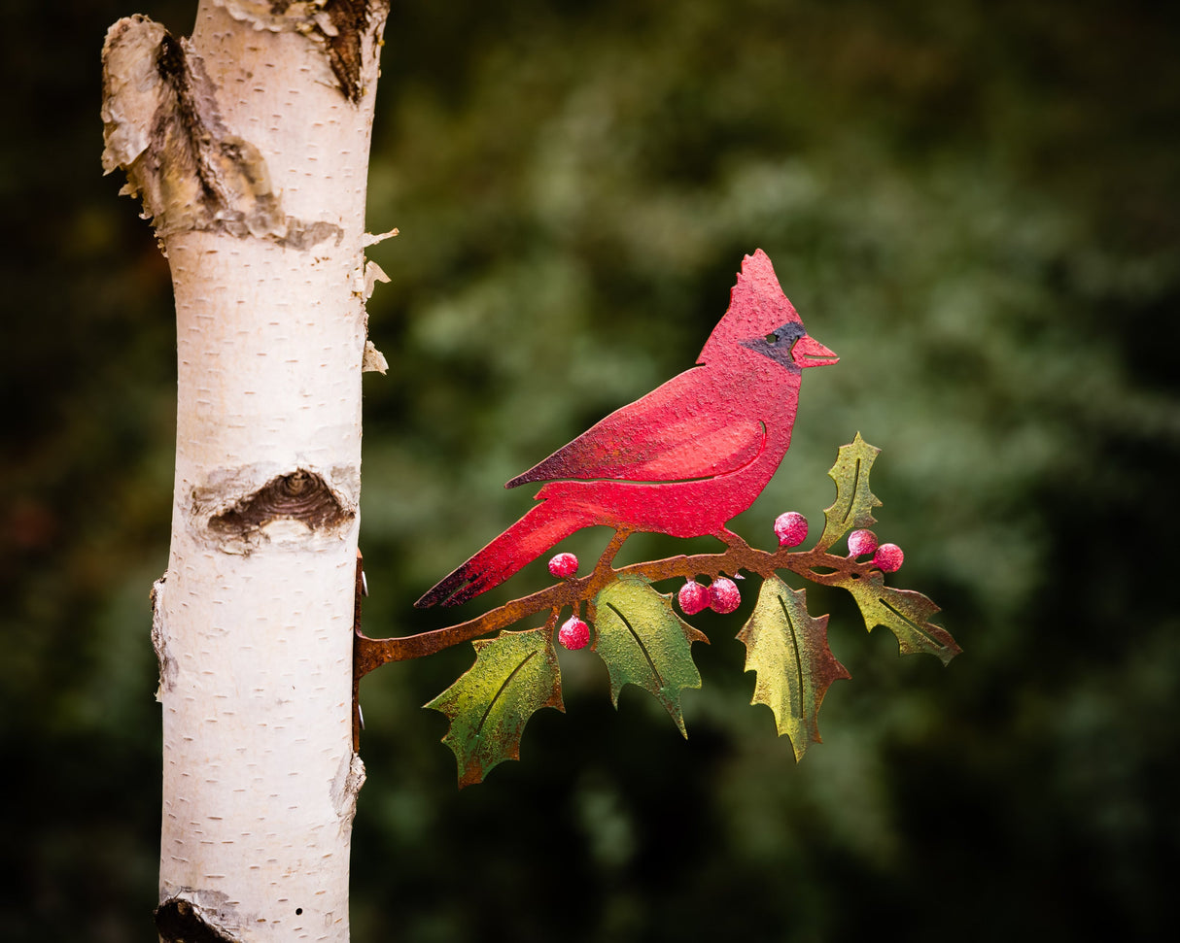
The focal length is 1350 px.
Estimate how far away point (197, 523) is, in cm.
61.1
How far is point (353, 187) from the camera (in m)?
0.614
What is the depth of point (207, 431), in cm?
60.9
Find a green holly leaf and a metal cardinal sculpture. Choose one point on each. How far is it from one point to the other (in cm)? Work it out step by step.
Green holly leaf: at (789, 661), depth ≈ 67.8 cm
Metal cardinal sculpture: at (674, 495), depth ≈ 67.4 cm
Gap in the image plane ≈ 10.1 cm
Depth gap = 67.8 - 67.4 = 0.4 cm
Straight-line distance = √(gap in the image plane² + depth gap²) = √(10.1² + 0.4²) = 10.1 cm
